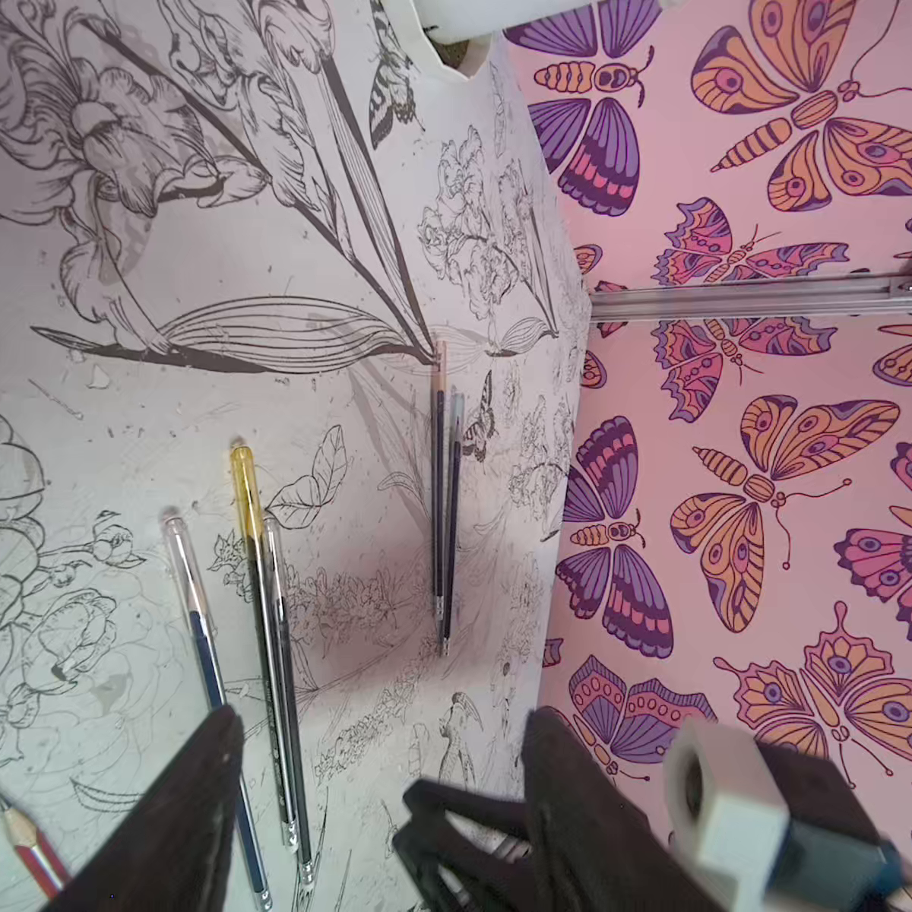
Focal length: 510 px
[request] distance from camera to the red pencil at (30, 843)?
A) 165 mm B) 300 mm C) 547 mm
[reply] A) 165 mm
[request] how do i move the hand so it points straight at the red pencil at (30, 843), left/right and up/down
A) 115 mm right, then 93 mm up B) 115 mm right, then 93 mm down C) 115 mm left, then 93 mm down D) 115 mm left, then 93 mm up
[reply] C) 115 mm left, then 93 mm down
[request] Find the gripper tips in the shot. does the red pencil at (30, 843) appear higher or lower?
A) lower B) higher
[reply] A) lower
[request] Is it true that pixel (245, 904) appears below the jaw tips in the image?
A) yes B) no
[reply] A) yes
